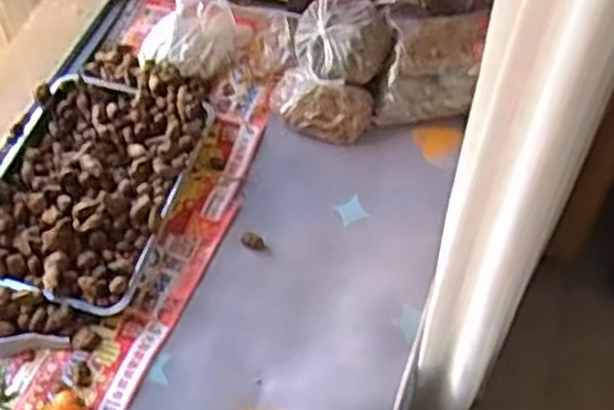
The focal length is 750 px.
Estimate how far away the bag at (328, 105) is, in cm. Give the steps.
Opposite edges: (273, 92), (371, 123)
Real size ≈ 19.9 cm
Apparent size = √((371 − 273)² + (123 − 92)²) = 103 px
Depth = focal length × real size ÷ apparent size = 750 × 19.9 ÷ 103 = 144.9 cm
